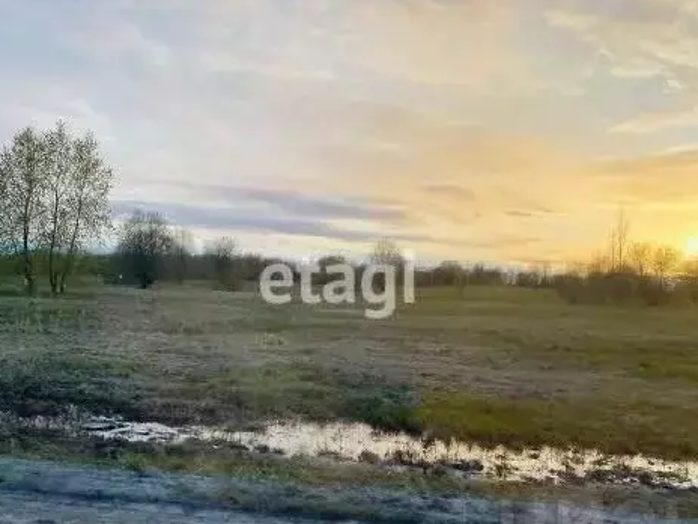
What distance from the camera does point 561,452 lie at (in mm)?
12119

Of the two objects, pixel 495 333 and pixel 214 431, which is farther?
pixel 495 333

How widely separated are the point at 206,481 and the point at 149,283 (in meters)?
63.7

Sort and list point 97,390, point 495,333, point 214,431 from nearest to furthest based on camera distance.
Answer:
point 214,431 < point 97,390 < point 495,333

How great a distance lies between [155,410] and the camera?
45.7 feet

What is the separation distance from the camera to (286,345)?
2562cm

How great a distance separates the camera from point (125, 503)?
724 centimetres

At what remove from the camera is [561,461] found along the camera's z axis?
37.3 ft

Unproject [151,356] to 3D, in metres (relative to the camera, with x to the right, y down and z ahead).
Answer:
(-5.39, 2.57, 20.83)

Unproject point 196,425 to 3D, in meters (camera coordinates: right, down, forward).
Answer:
(-2.61, 2.79, 13.04)

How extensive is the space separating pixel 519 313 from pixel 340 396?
102 feet

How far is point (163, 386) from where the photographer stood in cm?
1628

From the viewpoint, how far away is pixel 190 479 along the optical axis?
8293 mm

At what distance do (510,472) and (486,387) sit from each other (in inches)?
306

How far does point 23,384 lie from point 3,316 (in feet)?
53.7

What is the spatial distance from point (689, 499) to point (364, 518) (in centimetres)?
432

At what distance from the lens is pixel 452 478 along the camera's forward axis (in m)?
9.58

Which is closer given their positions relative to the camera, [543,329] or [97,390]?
[97,390]

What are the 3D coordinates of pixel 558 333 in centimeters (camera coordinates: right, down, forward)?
(882, 302, 3239)

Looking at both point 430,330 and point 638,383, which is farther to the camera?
point 430,330

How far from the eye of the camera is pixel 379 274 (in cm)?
6985

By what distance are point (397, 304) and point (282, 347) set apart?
2595cm

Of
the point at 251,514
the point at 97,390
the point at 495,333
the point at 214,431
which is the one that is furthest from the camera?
the point at 495,333
